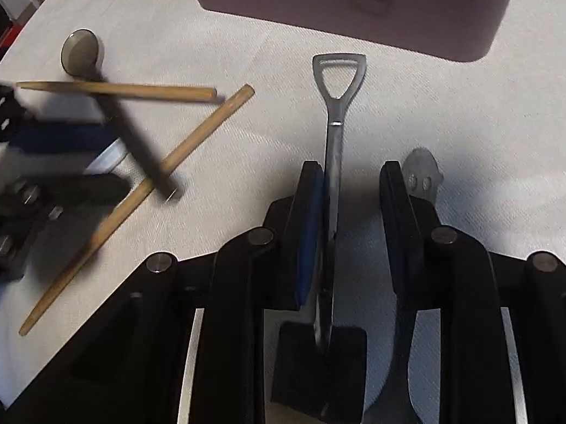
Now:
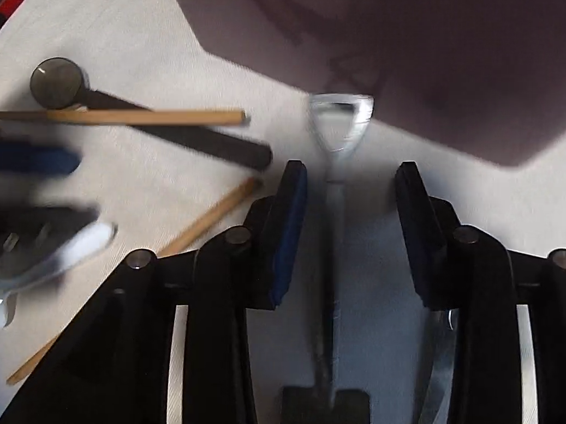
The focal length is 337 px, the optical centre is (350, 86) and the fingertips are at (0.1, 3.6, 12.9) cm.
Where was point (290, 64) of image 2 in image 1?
[275, 5]
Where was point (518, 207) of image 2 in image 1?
[479, 98]
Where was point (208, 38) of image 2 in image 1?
out of view
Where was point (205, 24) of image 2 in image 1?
out of view
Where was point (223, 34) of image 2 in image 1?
out of view
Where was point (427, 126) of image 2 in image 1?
[388, 33]
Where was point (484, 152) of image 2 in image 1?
[442, 52]
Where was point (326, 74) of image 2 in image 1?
[306, 8]
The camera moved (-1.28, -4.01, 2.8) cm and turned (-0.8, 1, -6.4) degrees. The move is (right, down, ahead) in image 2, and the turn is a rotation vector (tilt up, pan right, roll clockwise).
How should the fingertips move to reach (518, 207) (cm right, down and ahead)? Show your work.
Same point in image 1: (479, 98)
Lens distortion: too large to triangulate
Estimated depth ~ 11.8 cm
Right of the camera ~ 6.8 cm
Down from the camera ~ 4.9 cm
Offset = (right, down, depth) - fingertips = (6.8, 4.9, 11.8) - (0.1, 3.6, 12.9) = (6.7, 1.3, -1.1) cm
Would closing now pinch that exact spot? no
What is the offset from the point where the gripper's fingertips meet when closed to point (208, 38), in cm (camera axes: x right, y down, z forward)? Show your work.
Same point in image 1: out of view, so can't triangulate
Estimated depth ~ 14.7 cm
Right of the camera ~ -6.7 cm
Down from the camera ~ -2.2 cm
Offset = (right, down, depth) - fingertips = (-6.7, -2.2, 14.7) - (0.1, 3.6, 12.9) = (-6.8, -5.8, 1.8) cm
Would closing now pinch that exact spot? no
